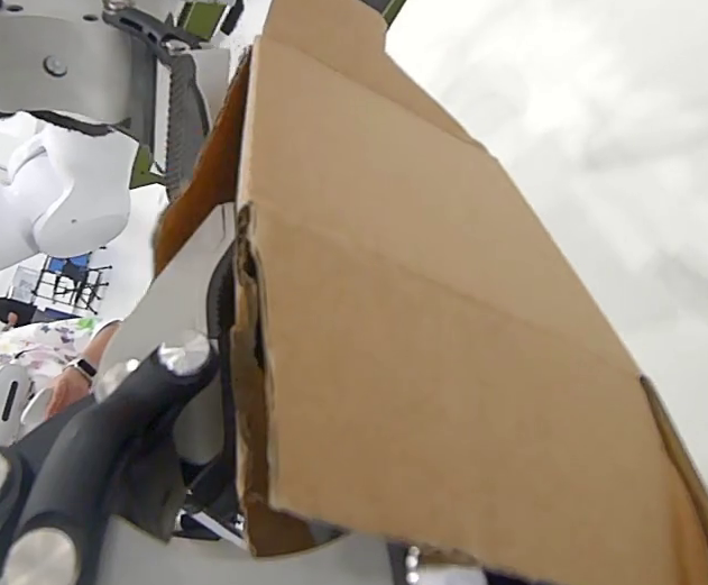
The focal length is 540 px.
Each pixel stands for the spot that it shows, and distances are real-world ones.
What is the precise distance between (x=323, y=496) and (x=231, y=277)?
1.84 inches

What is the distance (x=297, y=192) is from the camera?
0.09 metres

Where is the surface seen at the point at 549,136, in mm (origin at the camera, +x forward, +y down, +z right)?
(337, -98, 121)

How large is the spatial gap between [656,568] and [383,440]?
0.04 m

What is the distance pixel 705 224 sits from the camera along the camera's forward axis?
0.25 m

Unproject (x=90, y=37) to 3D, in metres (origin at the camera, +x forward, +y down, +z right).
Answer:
(0.154, -0.083, -0.086)

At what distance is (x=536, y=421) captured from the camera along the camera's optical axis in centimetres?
8.6

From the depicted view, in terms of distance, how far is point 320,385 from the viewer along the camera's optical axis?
7.1 centimetres

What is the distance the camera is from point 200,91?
0.494 feet

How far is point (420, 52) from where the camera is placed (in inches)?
19.36

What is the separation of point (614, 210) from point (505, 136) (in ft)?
0.35

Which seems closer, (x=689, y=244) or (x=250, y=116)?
(x=250, y=116)

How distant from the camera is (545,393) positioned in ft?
0.30

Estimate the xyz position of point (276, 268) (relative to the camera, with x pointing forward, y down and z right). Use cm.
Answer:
(7.6, -0.4, -1.1)

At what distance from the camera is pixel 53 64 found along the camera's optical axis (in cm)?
16.2

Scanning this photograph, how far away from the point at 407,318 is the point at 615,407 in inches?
1.66

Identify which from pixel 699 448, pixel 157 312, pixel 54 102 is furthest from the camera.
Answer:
pixel 699 448

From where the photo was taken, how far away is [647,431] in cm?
10.1

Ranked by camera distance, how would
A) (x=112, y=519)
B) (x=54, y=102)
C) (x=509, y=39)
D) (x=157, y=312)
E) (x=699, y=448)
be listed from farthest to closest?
1. (x=509, y=39)
2. (x=699, y=448)
3. (x=54, y=102)
4. (x=157, y=312)
5. (x=112, y=519)

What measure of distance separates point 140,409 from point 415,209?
0.200 feet

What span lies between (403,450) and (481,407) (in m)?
0.02

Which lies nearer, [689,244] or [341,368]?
[341,368]

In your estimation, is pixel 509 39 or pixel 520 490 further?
pixel 509 39
